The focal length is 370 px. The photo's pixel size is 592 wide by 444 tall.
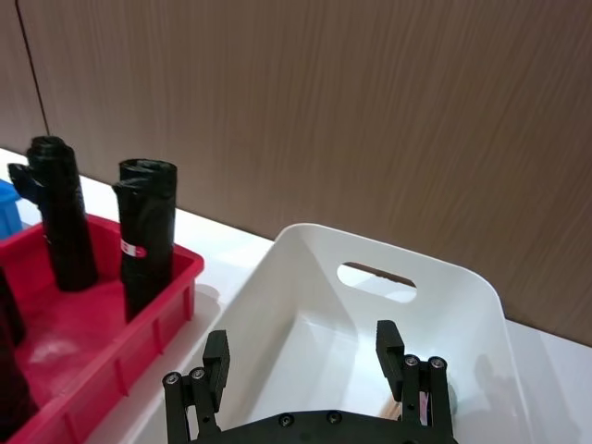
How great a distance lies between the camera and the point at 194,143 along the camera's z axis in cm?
49.3

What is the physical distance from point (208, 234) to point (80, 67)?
291mm

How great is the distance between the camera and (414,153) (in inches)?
15.38

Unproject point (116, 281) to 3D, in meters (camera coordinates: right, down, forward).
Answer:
(-0.198, 0.066, 0.403)

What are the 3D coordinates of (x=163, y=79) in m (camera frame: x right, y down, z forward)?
(-0.168, -0.184, 0.463)

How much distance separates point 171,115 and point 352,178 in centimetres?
25.6

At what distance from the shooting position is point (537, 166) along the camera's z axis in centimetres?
35.1

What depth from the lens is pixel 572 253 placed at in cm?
37.6

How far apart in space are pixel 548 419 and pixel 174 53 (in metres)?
0.56

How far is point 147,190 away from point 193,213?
264 mm

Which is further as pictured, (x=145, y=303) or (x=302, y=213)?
(x=302, y=213)

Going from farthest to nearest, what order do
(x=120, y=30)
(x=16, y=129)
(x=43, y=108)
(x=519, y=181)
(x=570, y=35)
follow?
(x=16, y=129) > (x=43, y=108) > (x=120, y=30) > (x=519, y=181) > (x=570, y=35)

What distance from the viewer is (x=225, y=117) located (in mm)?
458

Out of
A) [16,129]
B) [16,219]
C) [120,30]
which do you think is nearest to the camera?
[16,219]

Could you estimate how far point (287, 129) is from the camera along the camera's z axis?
1.423 ft

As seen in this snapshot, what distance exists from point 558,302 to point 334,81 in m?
0.35

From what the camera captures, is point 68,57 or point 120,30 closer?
point 120,30

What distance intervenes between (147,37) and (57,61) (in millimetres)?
167

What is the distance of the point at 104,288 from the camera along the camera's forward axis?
39.4 centimetres

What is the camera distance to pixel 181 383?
13.6 centimetres

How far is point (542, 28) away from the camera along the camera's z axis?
30.2 cm

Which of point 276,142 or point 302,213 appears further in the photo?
point 302,213

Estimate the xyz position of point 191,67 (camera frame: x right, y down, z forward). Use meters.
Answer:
(-0.126, -0.189, 0.442)
